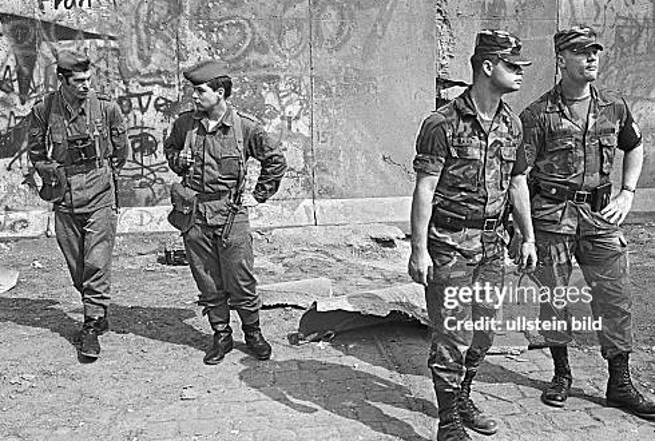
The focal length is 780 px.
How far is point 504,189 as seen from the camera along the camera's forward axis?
431 centimetres

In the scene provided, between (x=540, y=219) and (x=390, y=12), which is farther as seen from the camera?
(x=390, y=12)

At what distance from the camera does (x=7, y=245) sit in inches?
346

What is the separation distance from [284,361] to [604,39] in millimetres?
6503

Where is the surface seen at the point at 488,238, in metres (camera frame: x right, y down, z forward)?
(0.88, 0.10, 4.26)

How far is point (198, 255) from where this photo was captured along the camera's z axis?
5.52m

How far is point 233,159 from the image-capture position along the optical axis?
17.6 ft

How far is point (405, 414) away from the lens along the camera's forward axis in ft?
15.3

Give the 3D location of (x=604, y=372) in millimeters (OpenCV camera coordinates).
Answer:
(1896, 1037, 5298)

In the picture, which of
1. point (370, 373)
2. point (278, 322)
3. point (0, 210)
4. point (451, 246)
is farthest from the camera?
point (0, 210)

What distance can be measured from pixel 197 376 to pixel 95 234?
133 centimetres

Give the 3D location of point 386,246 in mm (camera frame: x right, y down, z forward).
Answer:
(668, 292, 8766)

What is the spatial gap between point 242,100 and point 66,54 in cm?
361

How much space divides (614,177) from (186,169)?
637 cm

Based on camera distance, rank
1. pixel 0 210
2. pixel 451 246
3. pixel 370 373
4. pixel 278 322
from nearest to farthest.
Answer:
1. pixel 451 246
2. pixel 370 373
3. pixel 278 322
4. pixel 0 210

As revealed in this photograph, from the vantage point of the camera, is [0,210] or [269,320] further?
[0,210]

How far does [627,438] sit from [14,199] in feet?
23.5

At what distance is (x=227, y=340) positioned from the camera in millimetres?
5628

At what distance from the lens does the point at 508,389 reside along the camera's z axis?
5042mm

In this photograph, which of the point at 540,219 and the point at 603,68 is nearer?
the point at 540,219

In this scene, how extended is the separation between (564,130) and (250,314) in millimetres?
2479

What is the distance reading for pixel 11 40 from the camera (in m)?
8.69

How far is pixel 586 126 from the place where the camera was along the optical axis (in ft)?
15.2
